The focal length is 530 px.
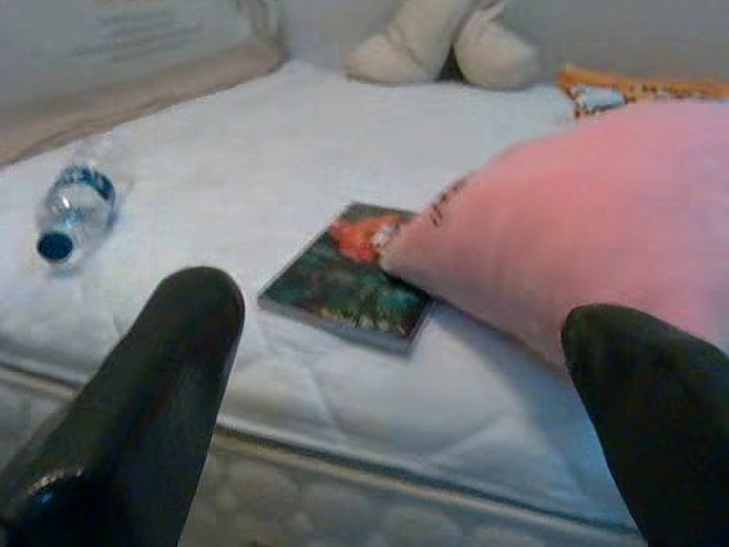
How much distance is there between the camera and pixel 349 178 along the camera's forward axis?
2.326 ft

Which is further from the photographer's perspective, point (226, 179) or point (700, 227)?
point (226, 179)

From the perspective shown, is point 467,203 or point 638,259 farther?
point 467,203

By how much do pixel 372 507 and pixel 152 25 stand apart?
1016 mm

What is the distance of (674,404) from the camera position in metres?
0.07

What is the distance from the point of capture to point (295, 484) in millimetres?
438

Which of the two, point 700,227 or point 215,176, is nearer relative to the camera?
point 700,227

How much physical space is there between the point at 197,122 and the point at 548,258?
2.543 ft

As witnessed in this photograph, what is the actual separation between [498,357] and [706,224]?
16.5 cm

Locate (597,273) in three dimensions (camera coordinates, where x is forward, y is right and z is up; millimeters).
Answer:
(312, 139, 0)

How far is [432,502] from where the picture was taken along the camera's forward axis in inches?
15.86

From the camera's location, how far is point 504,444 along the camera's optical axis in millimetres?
378

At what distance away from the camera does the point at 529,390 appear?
1.269 feet

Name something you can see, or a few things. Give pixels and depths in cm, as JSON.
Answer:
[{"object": "book", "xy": [354, 278], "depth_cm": 47.3}]

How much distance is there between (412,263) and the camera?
435 millimetres

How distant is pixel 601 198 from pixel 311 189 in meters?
0.40

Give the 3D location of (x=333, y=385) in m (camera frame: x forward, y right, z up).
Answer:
(0.411, -0.024, -0.087)

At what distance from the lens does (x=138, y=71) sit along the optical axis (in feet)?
3.30
